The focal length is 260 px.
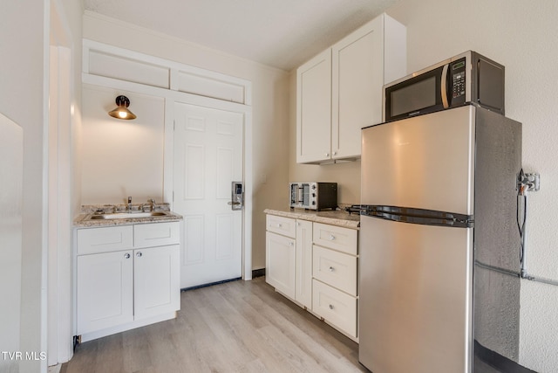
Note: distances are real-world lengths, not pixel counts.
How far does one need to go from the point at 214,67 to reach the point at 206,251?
2.13 m

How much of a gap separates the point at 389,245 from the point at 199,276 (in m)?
2.23

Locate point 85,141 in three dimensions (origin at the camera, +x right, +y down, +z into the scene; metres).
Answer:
(-1.77, -0.41, 2.41)

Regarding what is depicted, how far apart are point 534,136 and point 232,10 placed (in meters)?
2.44

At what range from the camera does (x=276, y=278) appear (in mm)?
2723

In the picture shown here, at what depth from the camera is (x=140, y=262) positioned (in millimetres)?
2076

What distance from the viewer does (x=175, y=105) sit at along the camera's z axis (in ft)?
9.30

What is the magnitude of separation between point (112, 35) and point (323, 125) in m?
2.19

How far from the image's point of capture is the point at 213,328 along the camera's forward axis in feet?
6.96

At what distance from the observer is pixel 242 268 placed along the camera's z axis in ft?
10.7

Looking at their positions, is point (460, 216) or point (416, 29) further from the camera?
point (416, 29)

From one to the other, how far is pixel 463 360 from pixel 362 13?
104 inches

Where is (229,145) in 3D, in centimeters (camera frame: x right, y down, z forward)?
(-60, -50, 320)

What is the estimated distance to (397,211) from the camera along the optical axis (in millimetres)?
1438

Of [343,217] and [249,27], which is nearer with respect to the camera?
[343,217]

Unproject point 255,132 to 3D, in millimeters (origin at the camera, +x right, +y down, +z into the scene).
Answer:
(-297, -695, 3367)

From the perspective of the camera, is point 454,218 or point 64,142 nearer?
point 454,218

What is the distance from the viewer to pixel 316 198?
2.58m

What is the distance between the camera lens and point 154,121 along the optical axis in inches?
107

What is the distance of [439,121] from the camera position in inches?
49.9

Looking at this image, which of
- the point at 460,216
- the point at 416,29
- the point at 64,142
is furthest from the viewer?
the point at 416,29

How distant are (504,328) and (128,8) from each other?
358 centimetres

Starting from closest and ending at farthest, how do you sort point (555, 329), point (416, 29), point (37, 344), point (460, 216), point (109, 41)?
point (37, 344) < point (460, 216) < point (555, 329) < point (416, 29) < point (109, 41)
